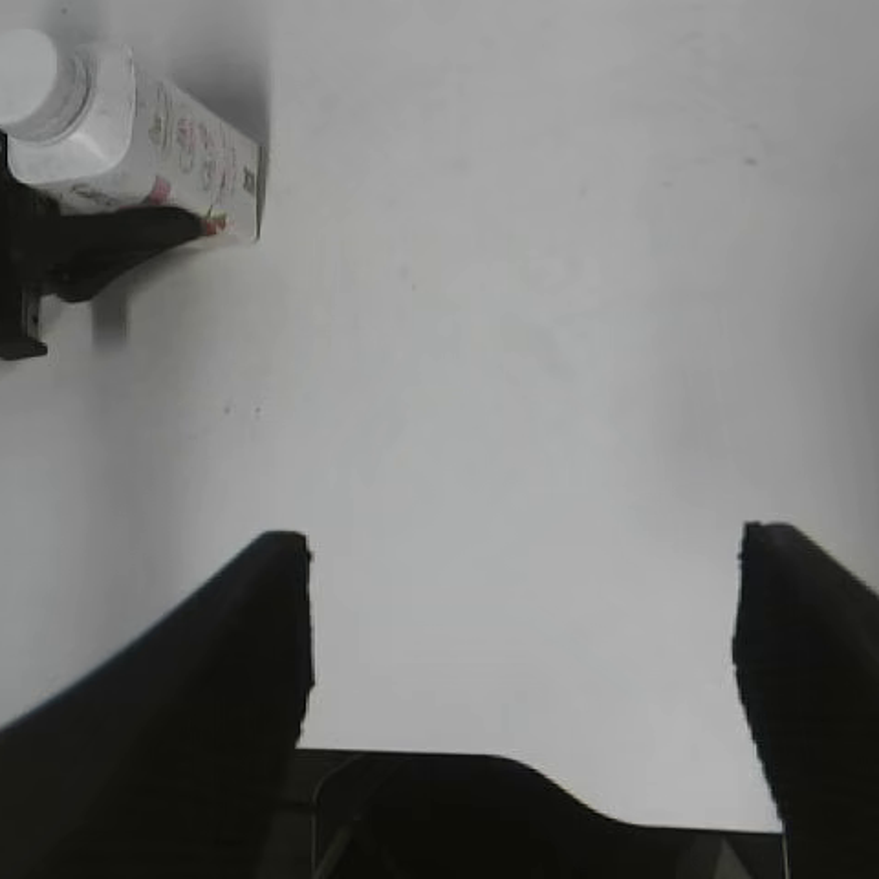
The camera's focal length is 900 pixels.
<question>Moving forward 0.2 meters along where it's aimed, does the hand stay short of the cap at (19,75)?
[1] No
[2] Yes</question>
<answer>[2]</answer>
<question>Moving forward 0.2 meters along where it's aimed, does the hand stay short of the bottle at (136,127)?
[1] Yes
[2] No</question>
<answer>[1]</answer>
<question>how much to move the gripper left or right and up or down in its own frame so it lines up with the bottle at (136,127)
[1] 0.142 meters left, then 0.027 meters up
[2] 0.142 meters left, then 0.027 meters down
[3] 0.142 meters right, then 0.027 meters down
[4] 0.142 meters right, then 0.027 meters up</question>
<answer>[1]</answer>
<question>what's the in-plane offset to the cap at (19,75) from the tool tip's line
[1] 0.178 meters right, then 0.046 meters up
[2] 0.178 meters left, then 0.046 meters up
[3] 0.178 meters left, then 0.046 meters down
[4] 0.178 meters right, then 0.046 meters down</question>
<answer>[2]</answer>
